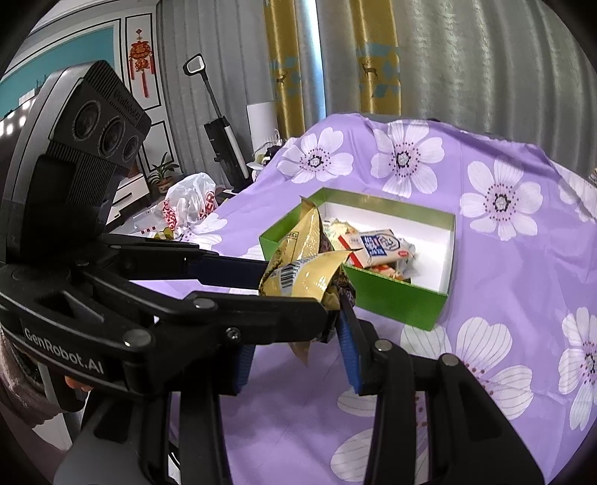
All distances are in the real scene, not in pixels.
d(the spot at <182, 200>, the spot at <403, 343>): 81.8 cm.
camera-to-spot at <269, 244> distance: 32.7 cm.
nearer to lens (the spot at <456, 130> / the spot at <182, 200>): The spot at <456, 130>.
